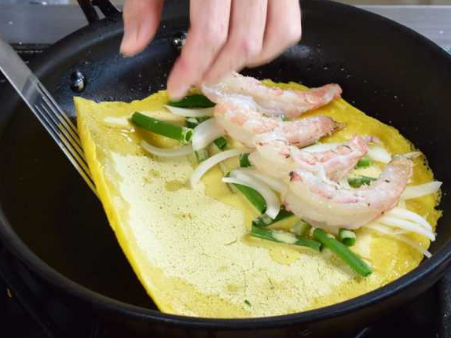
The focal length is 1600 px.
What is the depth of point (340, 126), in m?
0.917
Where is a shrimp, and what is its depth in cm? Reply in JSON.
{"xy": [273, 94], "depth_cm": 91.8}
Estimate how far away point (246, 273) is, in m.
0.827
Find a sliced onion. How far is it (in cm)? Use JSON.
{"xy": [398, 238], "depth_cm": 83.9}
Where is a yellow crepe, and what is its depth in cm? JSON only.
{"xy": [218, 224], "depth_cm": 85.9}
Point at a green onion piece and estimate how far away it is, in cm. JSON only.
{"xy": [284, 236], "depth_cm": 83.8}
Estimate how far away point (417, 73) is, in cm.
90.4
